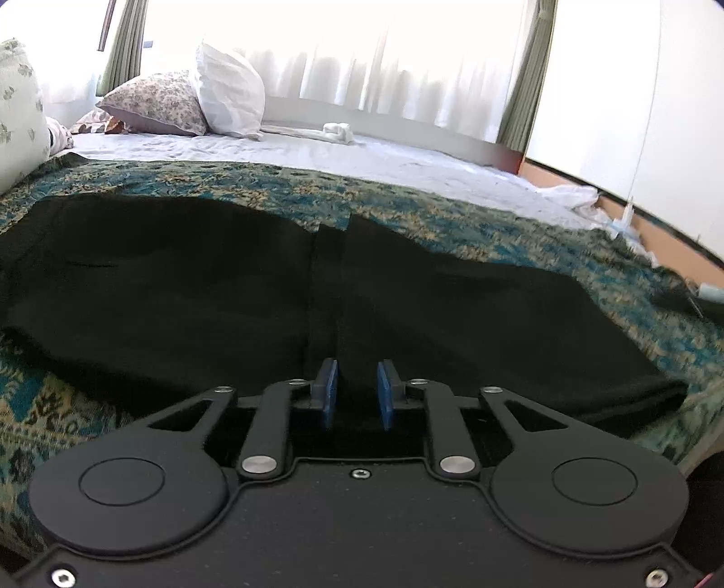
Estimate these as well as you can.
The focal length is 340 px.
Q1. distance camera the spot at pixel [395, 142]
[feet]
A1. ~5.3 ft

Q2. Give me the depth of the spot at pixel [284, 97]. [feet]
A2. ~4.7 ft

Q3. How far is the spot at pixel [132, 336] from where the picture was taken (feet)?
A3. ~0.5 ft

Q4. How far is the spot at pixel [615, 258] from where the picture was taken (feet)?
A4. ~1.9 ft

